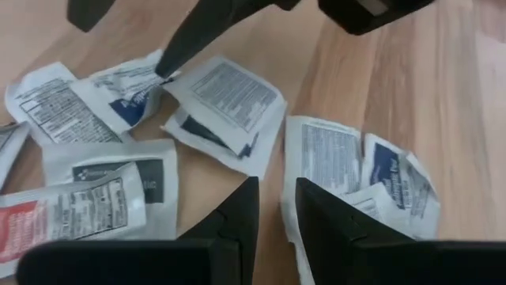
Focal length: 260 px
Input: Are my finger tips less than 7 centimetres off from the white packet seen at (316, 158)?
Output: Yes.
